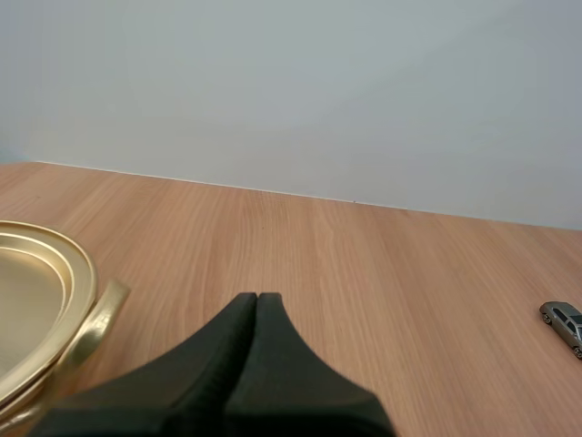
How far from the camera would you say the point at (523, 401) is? 10.5 inches
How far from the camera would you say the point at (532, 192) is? 20.1 inches
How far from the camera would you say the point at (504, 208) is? 20.5 inches
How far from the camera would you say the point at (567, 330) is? 12.8 inches
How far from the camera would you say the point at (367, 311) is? 12.8 inches
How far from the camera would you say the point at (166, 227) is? 15.4 inches
